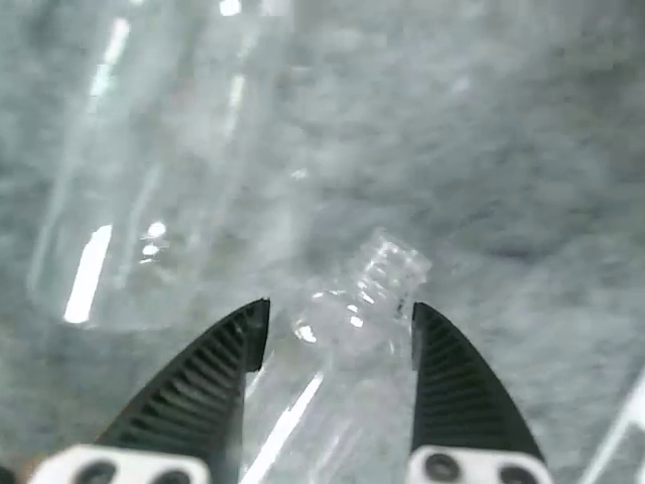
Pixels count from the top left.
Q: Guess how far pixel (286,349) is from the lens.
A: Estimated at 16.0 centimetres.
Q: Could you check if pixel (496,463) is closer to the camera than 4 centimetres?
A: No.
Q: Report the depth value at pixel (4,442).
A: The camera is 18.9 centimetres from pixel (4,442).
